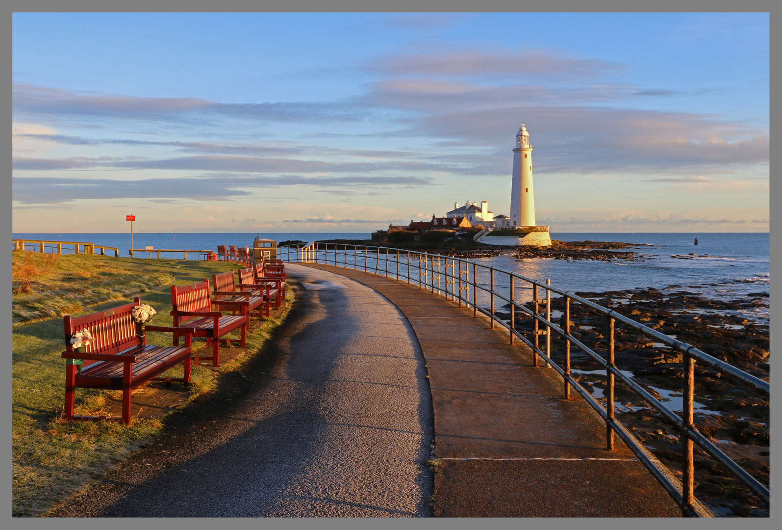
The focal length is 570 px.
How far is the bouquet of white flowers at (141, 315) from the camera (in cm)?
605.1
